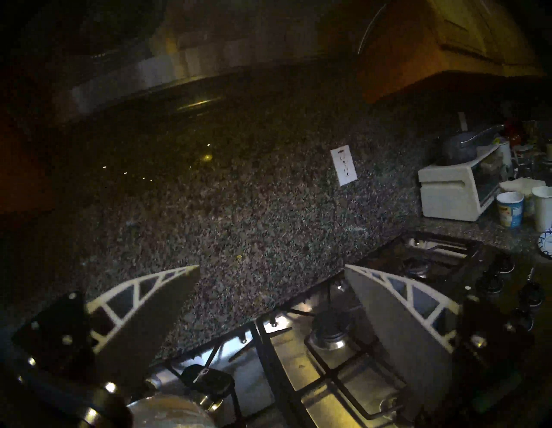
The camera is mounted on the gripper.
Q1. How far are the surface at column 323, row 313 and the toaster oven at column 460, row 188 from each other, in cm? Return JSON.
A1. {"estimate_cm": 58.8}

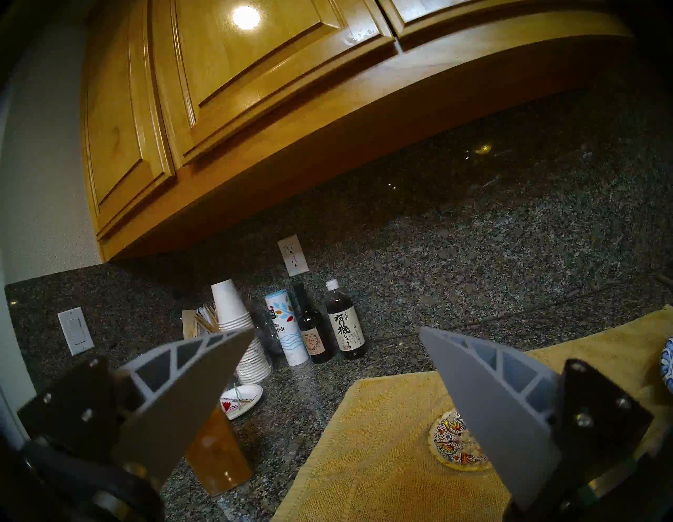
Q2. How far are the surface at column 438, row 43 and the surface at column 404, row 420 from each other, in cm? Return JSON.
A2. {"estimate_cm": 52.9}

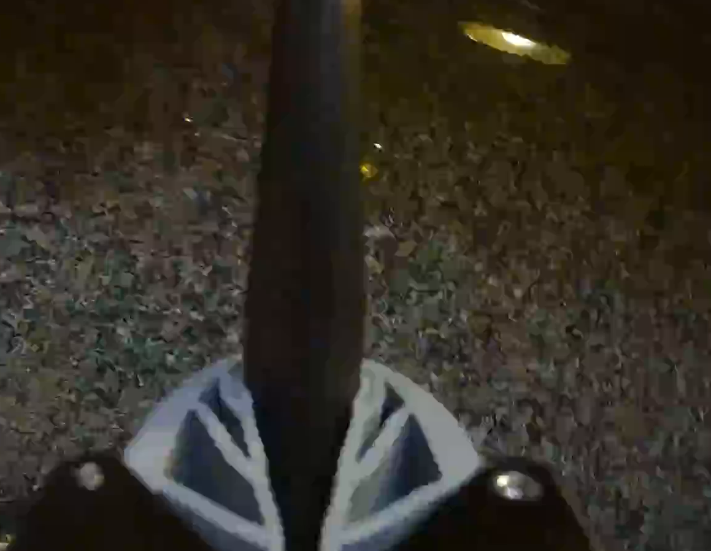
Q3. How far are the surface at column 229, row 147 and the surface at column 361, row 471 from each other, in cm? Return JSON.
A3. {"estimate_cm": 43.7}

